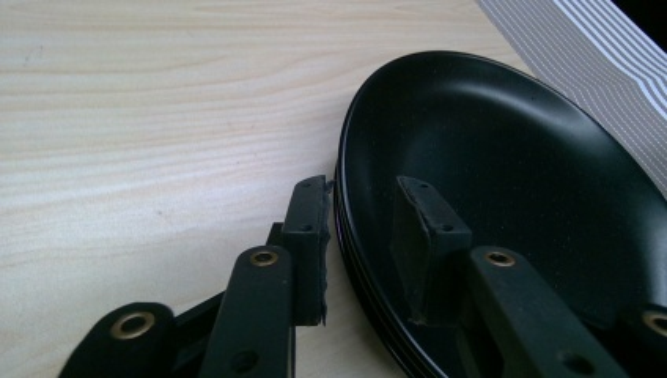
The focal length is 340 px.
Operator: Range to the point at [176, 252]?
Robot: The depth is 15.8 cm.
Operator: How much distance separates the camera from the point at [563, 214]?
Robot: Close to 21.5 cm.
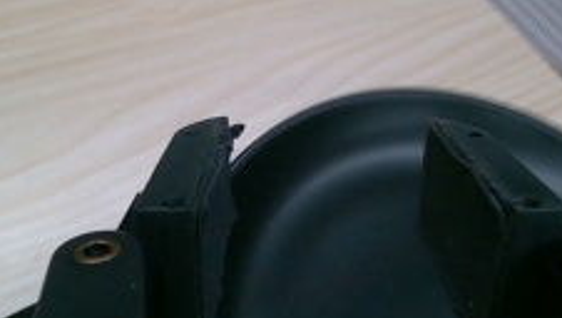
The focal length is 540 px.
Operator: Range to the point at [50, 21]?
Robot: The depth is 26.0 cm.
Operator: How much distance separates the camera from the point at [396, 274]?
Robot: Close to 20.7 cm.
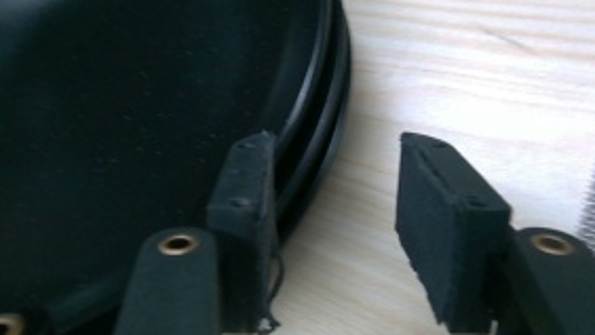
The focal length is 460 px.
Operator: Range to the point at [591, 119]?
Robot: The depth is 14.4 cm.
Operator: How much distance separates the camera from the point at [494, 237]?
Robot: Close to 7.2 cm.
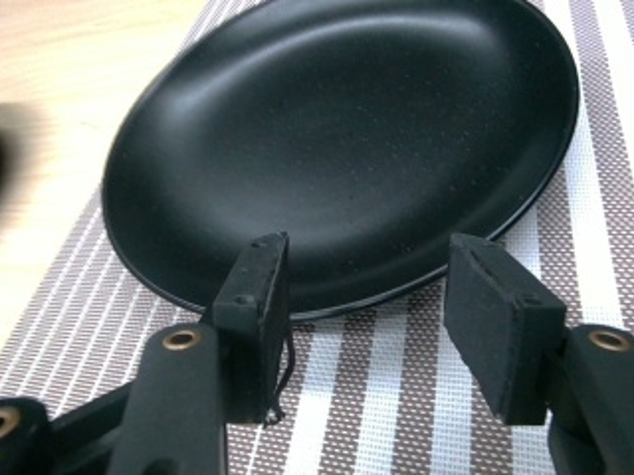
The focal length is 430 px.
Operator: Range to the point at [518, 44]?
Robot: The depth is 18.5 cm.
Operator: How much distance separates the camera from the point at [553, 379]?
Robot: Close to 6.7 cm.
